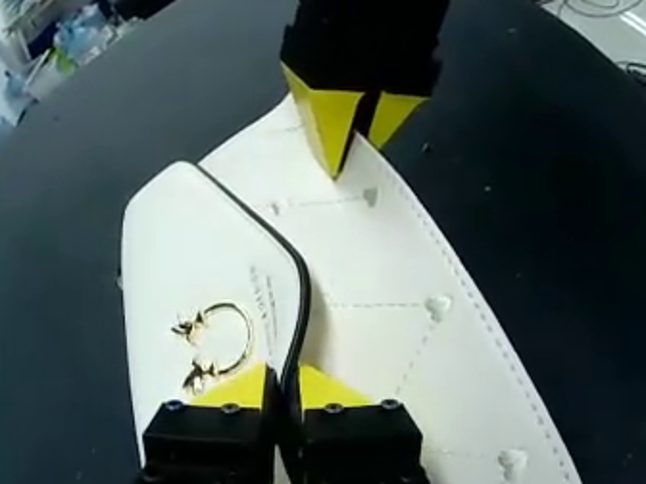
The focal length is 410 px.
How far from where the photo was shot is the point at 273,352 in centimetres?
12.3

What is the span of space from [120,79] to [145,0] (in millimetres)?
546

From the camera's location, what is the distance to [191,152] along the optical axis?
0.903ft

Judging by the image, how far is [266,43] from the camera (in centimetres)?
31.9

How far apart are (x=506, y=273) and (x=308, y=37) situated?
0.12 m

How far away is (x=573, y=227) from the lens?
0.15m

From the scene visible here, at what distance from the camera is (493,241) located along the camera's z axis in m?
0.17

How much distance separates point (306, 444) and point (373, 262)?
65mm

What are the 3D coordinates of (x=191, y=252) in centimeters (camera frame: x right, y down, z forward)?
(-5.3, 0.5, 16.0)

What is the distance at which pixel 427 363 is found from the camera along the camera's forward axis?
4.17 inches

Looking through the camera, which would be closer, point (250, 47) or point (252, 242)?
point (252, 242)

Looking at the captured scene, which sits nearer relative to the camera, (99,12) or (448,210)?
(448,210)

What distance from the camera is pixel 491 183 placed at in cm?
17.8

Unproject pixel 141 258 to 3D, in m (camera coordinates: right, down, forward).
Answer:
(-0.083, 0.008, 0.173)

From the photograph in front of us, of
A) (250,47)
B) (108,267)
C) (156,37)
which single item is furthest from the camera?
(156,37)

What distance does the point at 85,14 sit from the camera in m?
2.99

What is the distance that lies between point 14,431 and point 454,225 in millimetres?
311
